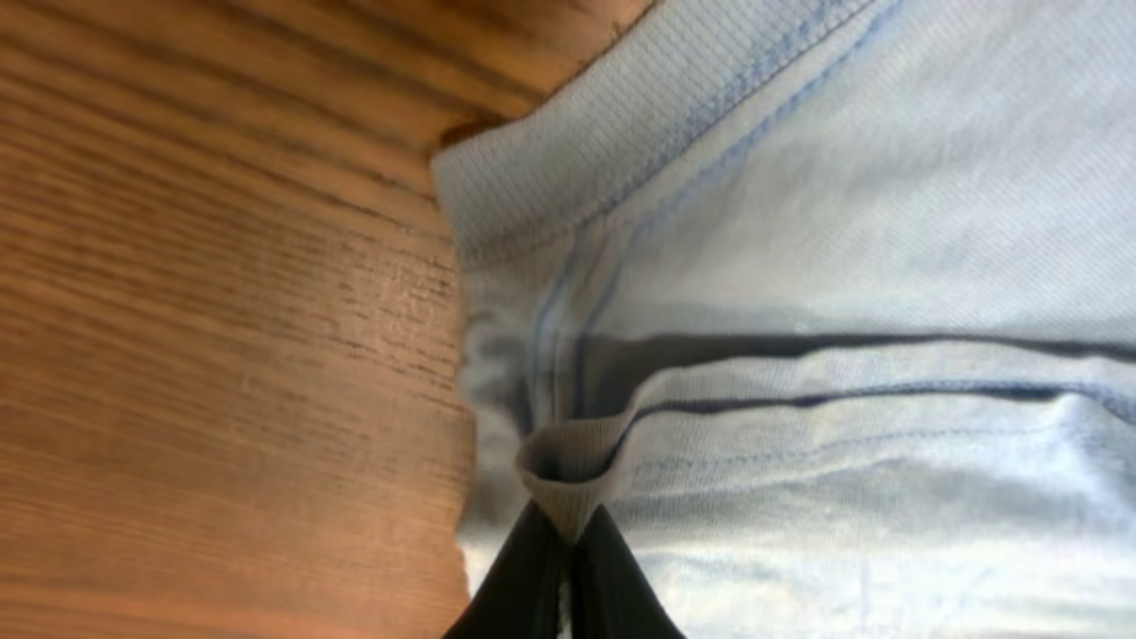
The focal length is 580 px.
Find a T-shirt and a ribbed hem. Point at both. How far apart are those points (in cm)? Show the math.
T-shirt: pixel (794, 229), depth ≈ 9.8 cm
Ribbed hem: pixel (545, 171), depth ≈ 9.0 cm
Offset across the image ≈ 4.3 cm
Depth offset = 9.8 - 9.0 = 0.8 cm
Straight-line distance = √(offset across the image² + depth offset²) = √(4.3² + 0.8²) = 4.4 cm
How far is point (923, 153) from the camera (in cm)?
9.2
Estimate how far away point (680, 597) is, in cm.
15.3
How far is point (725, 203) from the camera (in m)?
0.096
